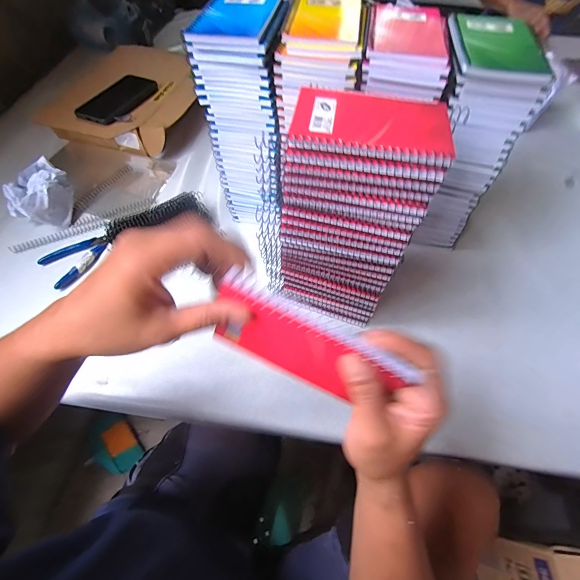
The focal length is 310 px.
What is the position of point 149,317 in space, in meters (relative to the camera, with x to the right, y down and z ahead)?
(-0.082, 0.016, 0.180)

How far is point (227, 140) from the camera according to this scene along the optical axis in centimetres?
43.4

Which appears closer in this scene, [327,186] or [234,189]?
[327,186]

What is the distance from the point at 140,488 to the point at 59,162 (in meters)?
0.654

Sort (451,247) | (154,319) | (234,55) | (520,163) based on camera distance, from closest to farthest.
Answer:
(154,319) → (234,55) → (451,247) → (520,163)

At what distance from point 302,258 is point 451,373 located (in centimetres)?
27.5

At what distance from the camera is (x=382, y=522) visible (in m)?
0.231

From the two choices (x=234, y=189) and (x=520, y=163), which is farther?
(x=520, y=163)

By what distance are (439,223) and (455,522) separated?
15.39 inches

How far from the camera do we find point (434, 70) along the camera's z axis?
1.057 ft

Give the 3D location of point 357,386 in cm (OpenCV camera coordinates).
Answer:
(4.2, 6.0, 19.8)

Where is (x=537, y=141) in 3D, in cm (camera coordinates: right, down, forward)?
(54.3, -32.8, 70.2)

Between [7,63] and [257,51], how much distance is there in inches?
33.95

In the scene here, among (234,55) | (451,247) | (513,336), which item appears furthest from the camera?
(451,247)

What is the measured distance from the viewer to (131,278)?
16.9 cm

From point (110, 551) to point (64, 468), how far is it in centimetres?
108.4

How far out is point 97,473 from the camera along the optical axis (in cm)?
108.0

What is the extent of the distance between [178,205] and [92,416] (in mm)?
900

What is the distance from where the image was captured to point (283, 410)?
15.72 inches

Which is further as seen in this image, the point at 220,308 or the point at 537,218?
the point at 537,218

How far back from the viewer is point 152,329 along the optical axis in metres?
0.185

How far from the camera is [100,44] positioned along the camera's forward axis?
851 millimetres

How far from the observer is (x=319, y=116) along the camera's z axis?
263 millimetres
